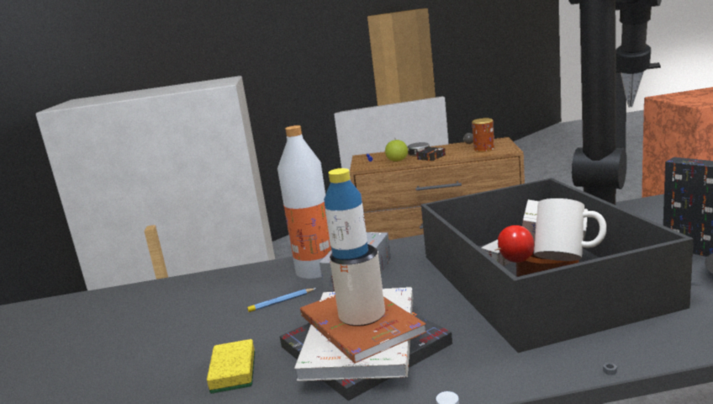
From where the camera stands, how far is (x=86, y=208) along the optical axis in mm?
2339

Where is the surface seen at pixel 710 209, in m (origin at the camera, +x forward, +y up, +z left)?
(1.066, -0.014, -0.641)

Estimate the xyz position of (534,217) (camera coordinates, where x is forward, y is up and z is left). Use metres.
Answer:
(1.085, -0.029, -0.327)

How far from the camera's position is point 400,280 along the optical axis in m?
1.165

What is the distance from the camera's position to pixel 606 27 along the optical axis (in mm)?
1114

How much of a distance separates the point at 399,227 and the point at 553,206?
1.167 m

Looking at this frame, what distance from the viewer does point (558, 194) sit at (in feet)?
4.084

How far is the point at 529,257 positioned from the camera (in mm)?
1071

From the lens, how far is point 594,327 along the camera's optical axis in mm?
903

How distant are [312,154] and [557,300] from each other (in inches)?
21.69

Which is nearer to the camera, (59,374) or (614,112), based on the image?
(59,374)

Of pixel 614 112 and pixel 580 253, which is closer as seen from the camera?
pixel 580 253

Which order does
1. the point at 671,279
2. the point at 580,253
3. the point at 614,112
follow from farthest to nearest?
1. the point at 614,112
2. the point at 580,253
3. the point at 671,279

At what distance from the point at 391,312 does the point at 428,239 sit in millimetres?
316

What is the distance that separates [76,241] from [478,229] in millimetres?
1781

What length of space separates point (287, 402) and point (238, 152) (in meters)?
1.632

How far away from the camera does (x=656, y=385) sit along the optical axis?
79.8cm

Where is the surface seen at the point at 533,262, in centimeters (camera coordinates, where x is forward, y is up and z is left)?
(105.2, -10.7, -31.6)

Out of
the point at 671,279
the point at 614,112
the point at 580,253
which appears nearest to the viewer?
the point at 671,279

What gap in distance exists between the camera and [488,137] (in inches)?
83.10

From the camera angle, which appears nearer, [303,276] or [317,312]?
[317,312]

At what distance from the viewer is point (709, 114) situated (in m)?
2.080

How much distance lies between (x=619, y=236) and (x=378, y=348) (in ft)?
1.696
